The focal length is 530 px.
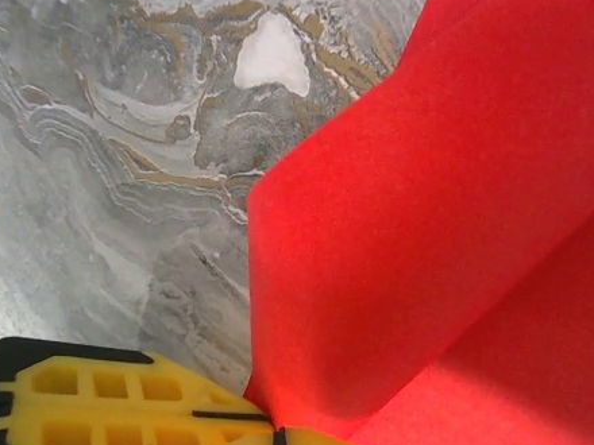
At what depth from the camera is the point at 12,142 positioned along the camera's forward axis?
7.25 inches

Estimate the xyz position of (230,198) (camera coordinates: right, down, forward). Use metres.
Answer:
(-0.017, -0.006, 0.137)

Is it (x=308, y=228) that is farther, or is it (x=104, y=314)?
(x=104, y=314)

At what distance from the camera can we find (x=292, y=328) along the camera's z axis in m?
0.097

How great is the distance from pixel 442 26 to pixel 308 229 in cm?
4.9

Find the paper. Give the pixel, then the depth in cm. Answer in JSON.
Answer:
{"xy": [488, 205], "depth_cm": 8.0}

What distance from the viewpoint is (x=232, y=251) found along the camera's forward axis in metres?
0.138

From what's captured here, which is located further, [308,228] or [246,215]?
[246,215]

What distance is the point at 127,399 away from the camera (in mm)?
119

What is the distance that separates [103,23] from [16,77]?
47 millimetres

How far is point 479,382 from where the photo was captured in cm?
10.1

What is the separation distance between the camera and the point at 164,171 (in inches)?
5.81

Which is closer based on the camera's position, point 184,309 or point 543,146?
point 543,146

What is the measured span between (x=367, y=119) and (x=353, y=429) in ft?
0.235

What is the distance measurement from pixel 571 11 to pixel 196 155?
0.092 m

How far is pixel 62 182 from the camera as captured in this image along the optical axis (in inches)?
6.76

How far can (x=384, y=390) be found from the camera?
9.6 cm

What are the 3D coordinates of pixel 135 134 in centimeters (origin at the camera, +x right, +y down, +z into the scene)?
(-4.7, -2.5, 15.2)
